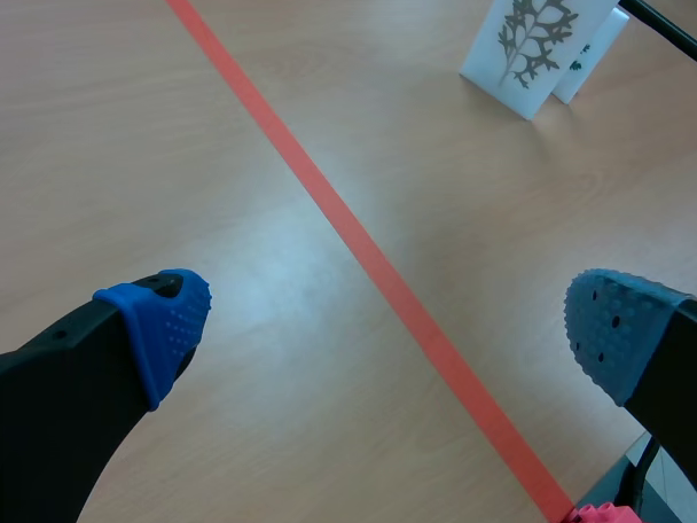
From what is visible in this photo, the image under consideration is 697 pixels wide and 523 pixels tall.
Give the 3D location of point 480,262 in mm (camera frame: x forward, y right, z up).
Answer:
(336, 99, -1)

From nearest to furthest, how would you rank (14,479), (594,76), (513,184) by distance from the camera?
(14,479) < (513,184) < (594,76)

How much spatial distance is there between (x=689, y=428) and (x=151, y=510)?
0.227 meters

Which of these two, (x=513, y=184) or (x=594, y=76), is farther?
(x=594, y=76)

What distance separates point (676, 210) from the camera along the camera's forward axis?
16.46 inches

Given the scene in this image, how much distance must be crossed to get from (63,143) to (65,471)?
0.309 meters

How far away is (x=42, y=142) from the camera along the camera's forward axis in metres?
0.310

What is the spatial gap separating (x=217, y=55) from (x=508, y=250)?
11.65 inches

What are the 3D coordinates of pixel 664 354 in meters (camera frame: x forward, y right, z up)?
(0.080, 0.057, -0.017)

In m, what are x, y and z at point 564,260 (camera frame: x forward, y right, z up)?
(0.354, 0.171, 0.000)

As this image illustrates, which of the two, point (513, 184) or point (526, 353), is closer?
point (526, 353)

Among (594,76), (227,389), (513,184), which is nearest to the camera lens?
(227,389)

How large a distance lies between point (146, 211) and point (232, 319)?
0.318ft

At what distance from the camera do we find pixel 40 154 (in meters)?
0.305

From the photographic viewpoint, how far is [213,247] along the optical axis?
296 mm

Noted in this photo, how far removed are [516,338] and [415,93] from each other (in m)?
0.247

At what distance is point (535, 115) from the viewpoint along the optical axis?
44.9cm

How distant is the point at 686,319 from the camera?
0.246 ft

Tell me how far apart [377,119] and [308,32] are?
0.125 metres

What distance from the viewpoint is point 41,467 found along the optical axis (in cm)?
6.6

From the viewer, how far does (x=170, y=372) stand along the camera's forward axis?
0.095 m

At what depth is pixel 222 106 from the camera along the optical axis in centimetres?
36.3

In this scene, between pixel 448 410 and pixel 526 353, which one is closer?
pixel 448 410
